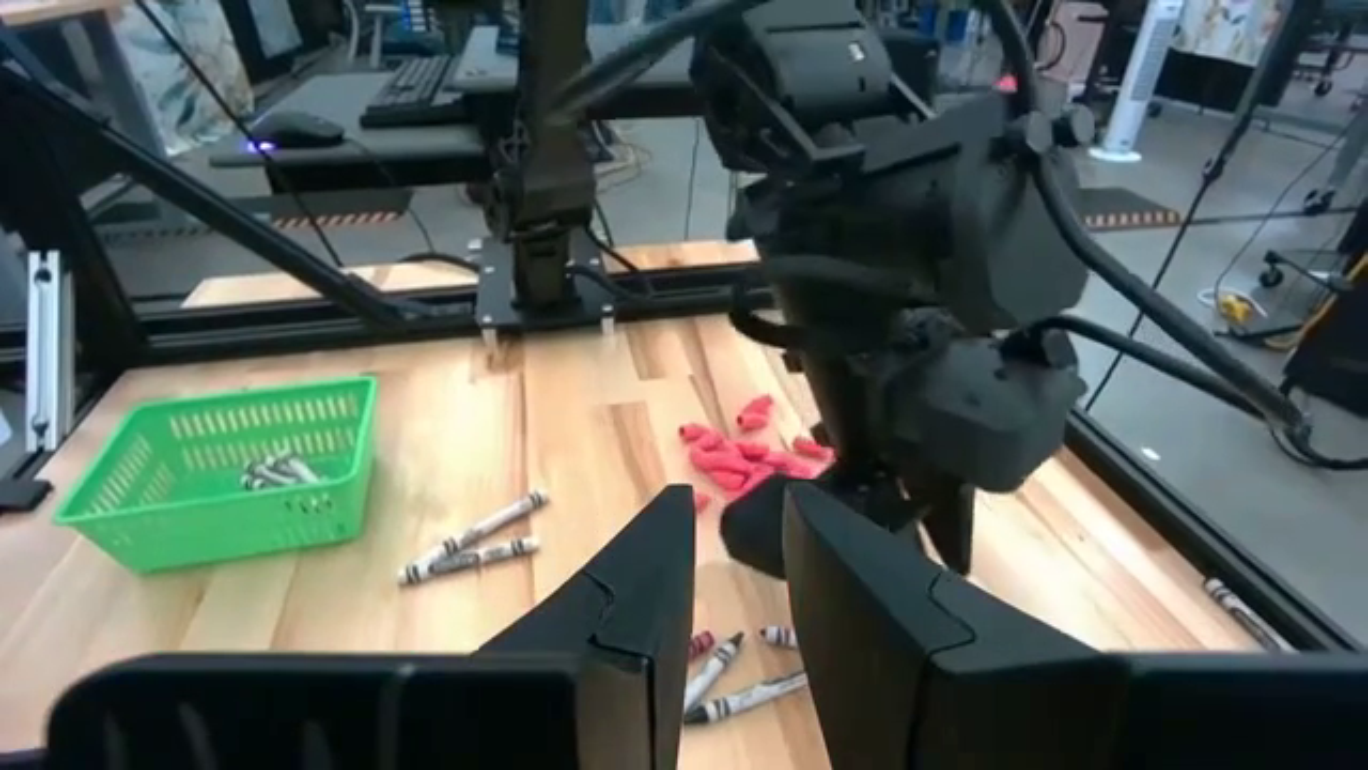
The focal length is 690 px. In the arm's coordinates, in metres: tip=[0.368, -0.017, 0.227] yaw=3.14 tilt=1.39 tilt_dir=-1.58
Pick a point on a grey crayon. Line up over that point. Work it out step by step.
Grey crayon: at (719, 659)
Where the gripper would land: below the image
Offset right in the image: about 0.012 m
Offset up in the image: about 0.145 m
Image right, in the arm's axes = (cos(yaw), sin(yaw)) = (cos(3.14), sin(3.14)) = (-1.000, 0.002)
Image up, in the arm's axes = (-sin(yaw), cos(yaw)) = (-0.002, -1.000)
Move = offset right * image right + offset up * image up = 0.012 * (-1.000, 0.002) + 0.145 * (-0.002, -1.000) = (-0.012, -0.145) m
New position = tip + move = (0.368, -0.017) + (-0.012, -0.145) = (0.356, -0.162) m
Length of the move = sqrt((-0.012)^2 + (-0.145)^2) = 0.145 m
Lined up to begin with (within 0.02 m)? 0.145 >= 0.02, so no
